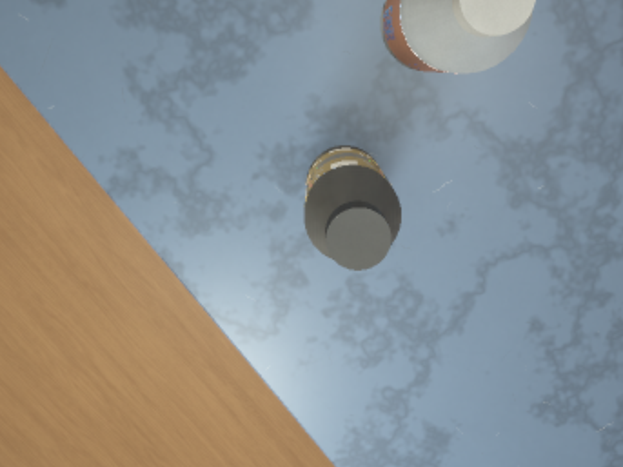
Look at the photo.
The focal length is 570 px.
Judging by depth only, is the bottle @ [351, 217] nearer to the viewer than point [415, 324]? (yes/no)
Yes
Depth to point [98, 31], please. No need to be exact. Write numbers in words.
Three hundred fifty-five millimetres
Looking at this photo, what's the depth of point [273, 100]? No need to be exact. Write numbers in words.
Three hundred sixty-six millimetres
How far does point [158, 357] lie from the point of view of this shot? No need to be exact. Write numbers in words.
One thousand one hundred fifty-eight millimetres
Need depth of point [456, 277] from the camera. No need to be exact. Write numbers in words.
Four hundred one millimetres
